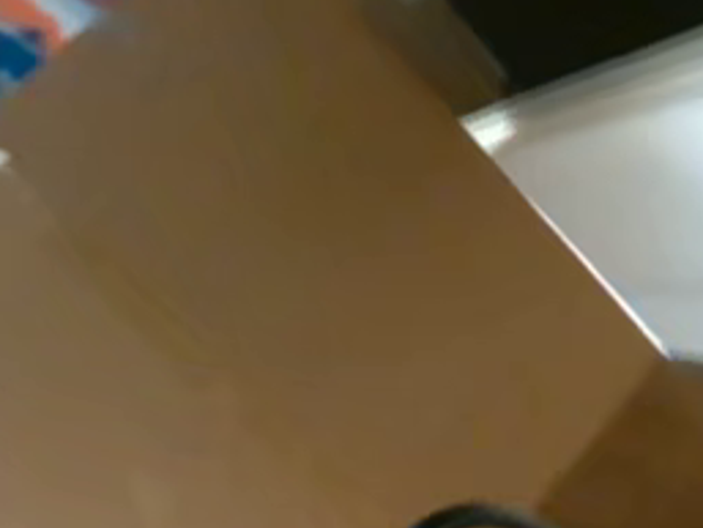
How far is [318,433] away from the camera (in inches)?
39.83

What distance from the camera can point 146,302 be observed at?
37.72 inches

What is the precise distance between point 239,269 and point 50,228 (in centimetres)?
20.1

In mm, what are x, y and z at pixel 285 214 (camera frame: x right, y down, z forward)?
(-73, -54, 1007)

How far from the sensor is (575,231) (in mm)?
1069

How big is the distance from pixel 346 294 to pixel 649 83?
417 millimetres

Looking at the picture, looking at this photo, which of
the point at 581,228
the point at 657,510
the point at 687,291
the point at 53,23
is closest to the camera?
the point at 657,510

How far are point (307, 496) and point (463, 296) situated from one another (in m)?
0.30

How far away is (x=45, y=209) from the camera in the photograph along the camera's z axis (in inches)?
36.62

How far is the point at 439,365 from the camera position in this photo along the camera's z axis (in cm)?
105.8

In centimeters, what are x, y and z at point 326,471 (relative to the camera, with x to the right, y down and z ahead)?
(-2.8, 24.0, 101.4)

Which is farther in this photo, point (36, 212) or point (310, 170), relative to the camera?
point (310, 170)

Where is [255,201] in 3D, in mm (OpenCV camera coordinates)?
(-105, -69, 996)

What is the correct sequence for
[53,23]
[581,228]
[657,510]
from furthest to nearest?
[53,23], [581,228], [657,510]

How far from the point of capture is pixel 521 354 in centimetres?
109.1

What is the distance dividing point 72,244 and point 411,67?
0.43 metres

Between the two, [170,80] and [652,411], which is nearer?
[170,80]

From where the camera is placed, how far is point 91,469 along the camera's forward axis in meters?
0.94

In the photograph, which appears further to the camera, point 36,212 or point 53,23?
point 53,23

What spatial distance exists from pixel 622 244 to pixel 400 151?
0.909ft

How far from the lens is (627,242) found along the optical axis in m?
0.99

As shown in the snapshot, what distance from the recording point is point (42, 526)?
92.0 centimetres

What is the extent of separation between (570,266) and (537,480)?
0.27 meters
